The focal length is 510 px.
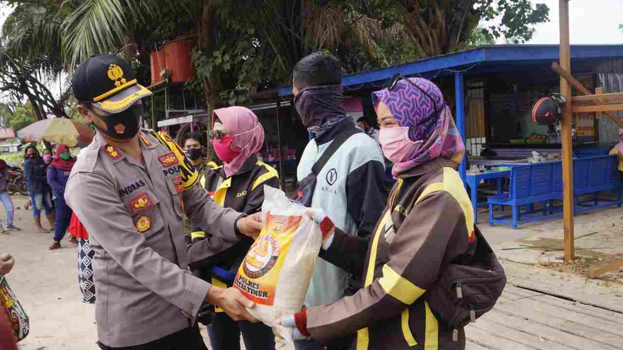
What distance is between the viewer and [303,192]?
246cm

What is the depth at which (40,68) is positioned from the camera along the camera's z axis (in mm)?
17359

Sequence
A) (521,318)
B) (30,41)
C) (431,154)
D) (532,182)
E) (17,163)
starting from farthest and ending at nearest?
(17,163) → (30,41) → (532,182) → (521,318) → (431,154)

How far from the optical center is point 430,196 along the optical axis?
5.33 ft

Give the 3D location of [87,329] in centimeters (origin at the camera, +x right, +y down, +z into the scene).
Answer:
(-222, 153, 501)

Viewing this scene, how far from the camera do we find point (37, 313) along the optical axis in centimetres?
556

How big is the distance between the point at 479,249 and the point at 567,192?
4.67 metres

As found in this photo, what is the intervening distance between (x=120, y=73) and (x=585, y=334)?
12.6 ft

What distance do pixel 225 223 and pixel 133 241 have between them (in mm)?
598

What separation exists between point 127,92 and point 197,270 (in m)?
1.11

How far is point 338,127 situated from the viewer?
2.45m

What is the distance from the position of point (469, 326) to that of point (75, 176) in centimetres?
347

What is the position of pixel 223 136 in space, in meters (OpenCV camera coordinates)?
(-0.52, -0.23, 2.97)

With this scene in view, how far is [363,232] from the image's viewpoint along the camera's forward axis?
2.23 meters

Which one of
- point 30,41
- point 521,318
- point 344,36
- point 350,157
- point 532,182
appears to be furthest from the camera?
point 30,41

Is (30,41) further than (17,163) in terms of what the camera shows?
No

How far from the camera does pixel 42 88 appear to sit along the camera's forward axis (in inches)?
714

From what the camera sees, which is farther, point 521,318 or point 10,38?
point 10,38

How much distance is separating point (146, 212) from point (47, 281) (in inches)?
233

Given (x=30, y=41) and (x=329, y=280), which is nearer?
(x=329, y=280)

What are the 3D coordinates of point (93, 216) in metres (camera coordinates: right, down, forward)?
(-0.82, 0.15, 1.89)

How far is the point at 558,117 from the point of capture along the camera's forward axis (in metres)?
5.79

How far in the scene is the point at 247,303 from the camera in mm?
1853
